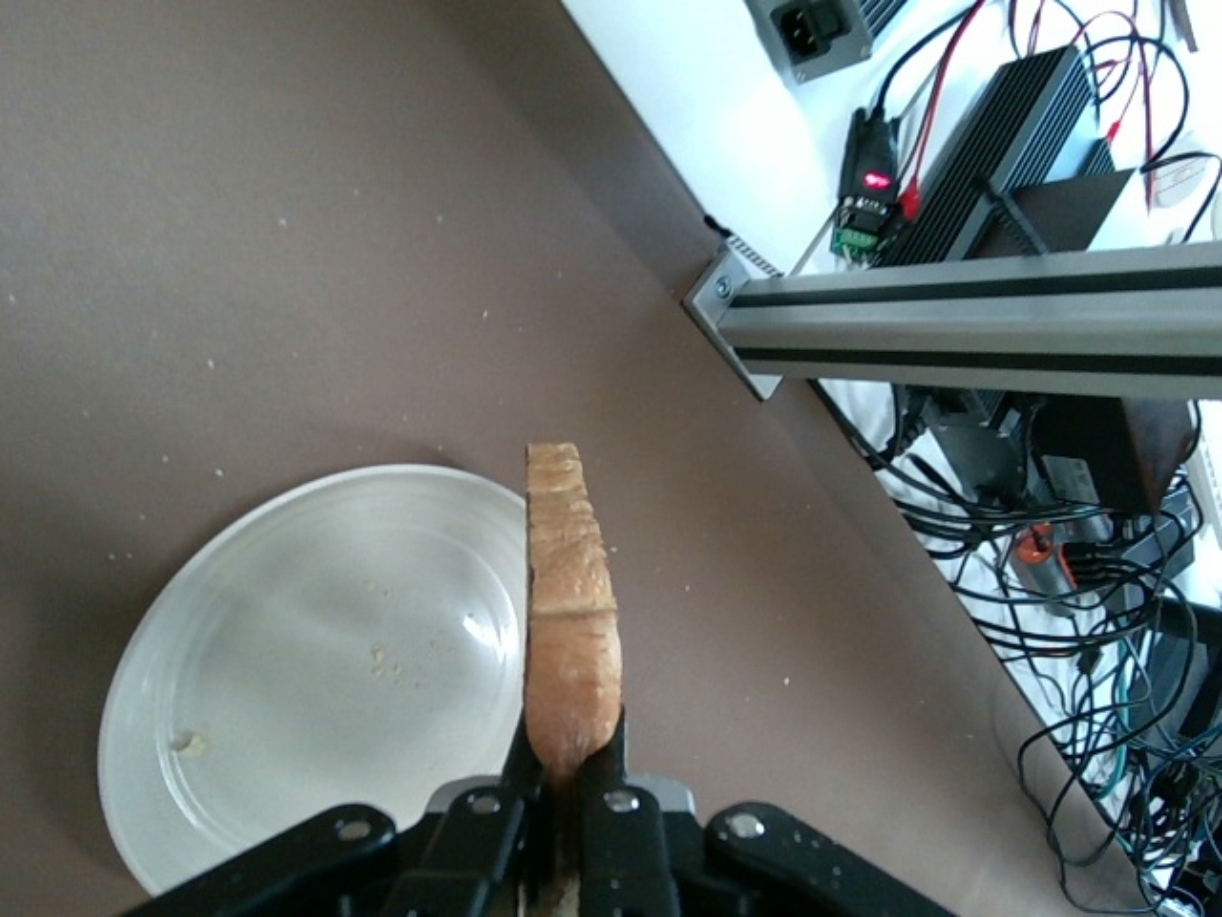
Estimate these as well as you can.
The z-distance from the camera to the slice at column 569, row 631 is 14 centimeters.
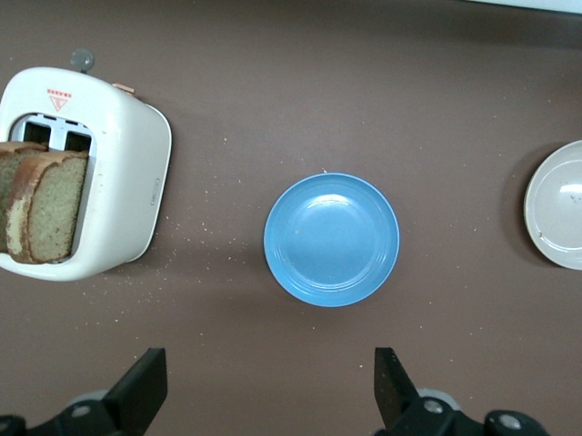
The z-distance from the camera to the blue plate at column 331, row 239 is 53 centimeters.
